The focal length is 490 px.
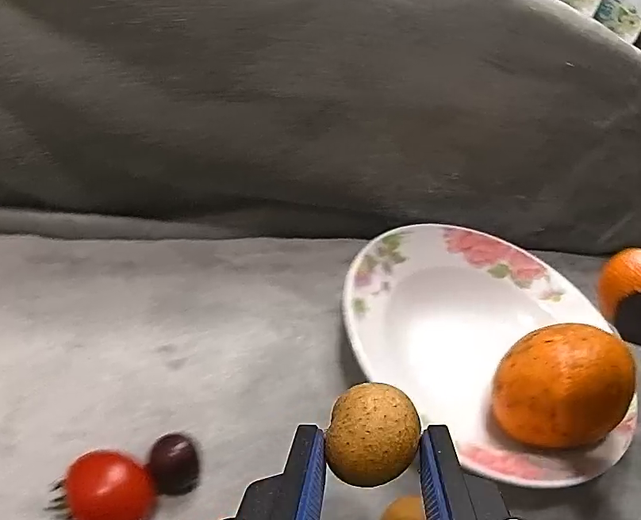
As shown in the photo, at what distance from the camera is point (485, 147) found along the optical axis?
0.30 m

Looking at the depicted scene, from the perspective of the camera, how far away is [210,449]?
0.19 meters

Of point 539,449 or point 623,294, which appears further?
point 539,449

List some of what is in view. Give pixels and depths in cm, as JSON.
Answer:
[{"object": "dark purple grape", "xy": [174, 462], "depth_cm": 16.3}, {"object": "red tomato", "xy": [111, 494], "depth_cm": 14.1}, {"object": "longan", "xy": [373, 434], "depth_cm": 10.9}]

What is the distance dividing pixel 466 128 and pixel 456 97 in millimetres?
24

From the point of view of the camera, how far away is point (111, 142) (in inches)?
9.37

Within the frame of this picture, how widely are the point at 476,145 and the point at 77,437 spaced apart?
27.8 centimetres

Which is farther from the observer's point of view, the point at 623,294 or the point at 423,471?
the point at 623,294

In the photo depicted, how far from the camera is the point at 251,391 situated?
21.5cm

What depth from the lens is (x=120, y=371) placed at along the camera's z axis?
205 millimetres

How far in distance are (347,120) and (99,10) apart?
0.470 ft

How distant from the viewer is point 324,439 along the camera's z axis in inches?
4.57

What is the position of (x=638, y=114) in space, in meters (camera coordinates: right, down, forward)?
(0.246, -0.124, 0.315)

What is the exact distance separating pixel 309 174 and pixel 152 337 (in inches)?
4.99

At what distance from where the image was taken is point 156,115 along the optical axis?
0.762 ft

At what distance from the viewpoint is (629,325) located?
13.9 centimetres

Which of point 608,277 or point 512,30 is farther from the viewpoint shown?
point 512,30

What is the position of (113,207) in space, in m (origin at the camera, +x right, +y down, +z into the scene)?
(-0.125, -0.034, 0.275)
